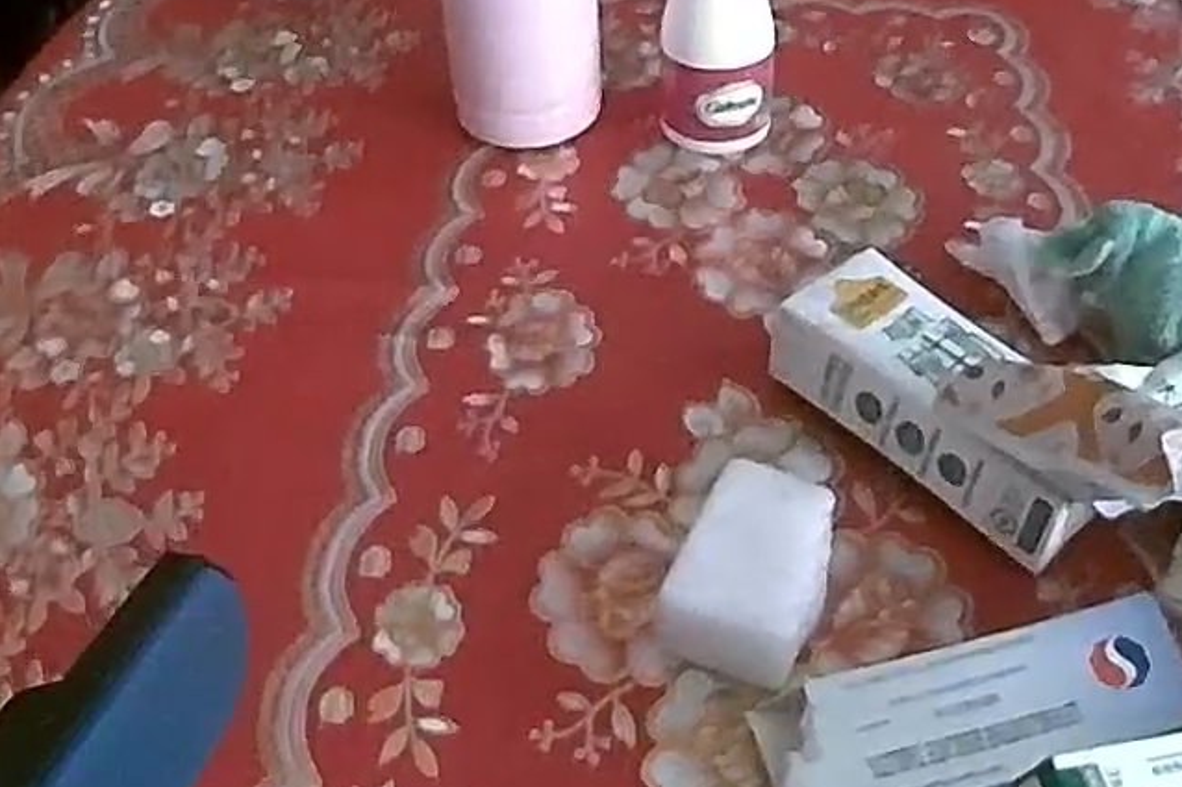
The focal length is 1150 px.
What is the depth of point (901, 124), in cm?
52.8
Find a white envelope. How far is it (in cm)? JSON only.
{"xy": [977, 710], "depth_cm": 28.6}
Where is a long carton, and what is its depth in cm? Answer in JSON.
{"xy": [912, 402], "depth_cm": 34.9}
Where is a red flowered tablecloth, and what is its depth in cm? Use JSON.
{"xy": [145, 349], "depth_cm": 40.7}
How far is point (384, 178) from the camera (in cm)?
49.3
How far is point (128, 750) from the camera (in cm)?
8.3
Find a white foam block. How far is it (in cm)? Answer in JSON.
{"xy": [747, 569], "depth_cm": 31.0}
